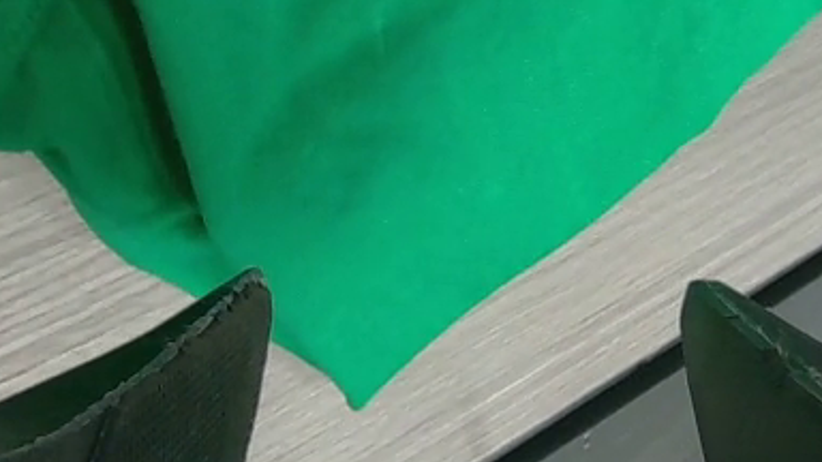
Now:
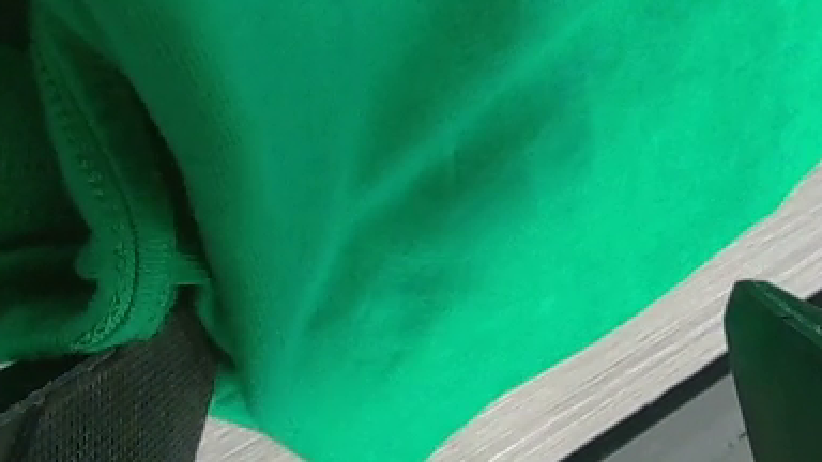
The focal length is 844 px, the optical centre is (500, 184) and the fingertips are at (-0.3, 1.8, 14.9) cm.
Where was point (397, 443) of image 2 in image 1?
[365, 327]
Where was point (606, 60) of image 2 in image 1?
out of view
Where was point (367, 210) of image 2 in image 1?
[303, 60]
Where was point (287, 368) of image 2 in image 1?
[231, 187]
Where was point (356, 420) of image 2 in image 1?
[311, 271]
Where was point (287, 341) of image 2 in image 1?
[230, 162]
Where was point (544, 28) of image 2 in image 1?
out of view
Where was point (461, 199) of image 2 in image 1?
[391, 65]
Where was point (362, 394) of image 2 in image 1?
[312, 237]
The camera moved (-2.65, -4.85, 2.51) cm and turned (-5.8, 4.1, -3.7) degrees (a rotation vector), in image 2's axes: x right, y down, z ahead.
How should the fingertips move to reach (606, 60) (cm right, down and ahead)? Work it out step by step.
In image 1: out of view, so can't triangulate
Depth ≈ 16.2 cm
Right of the camera = (x − centre x) × depth / focal length = (606 − 500) × 16.2 / 844 = 2.0 cm
Down from the camera = (y − centre y) × depth / focal length = (60 − 184) × 16.2 / 844 = -2.4 cm
Offset = (right, down, depth) − fingertips = (2.0, -2.4, 16.2) − (-0.3, 1.8, 14.9) = (2.3, -4.2, 1.3) cm
Between the fingers? no
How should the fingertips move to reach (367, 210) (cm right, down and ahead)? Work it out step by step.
In image 1: (303, 60)
Lens distortion: small
Corrected for the turn = (303, 60) rotated by (5.8, -4.1, 3.7) degrees = (245, -47)
Disparity in y = -47 − 210 = -257 px
Pixels from centre = -47 − 184 = -231 px
Depth = (focal length × move down − pixels from centre × move ahead) / disparity = (844 × (-4.85) − (-231) × 2.51) / (-257) = (-4093.4 − (-579.81)) / (-257) = -3513.59 / (-257) = 13.7 cm
Right of the camera = (x − centre x) × depth / focal length = (367 − 500) × 13.7 / 844 = -2.2 cm
Down from the camera = (y − centre y) × depth / focal length = (210 − 184) × 13.7 / 844 = 0.4 cm
Offset = (right, down, depth) − fingertips = (-2.2, 0.4, 13.7) − (-0.3, 1.8, 14.9) = (-1.9, -1.4, -1.2) cm
Between the fingers? no
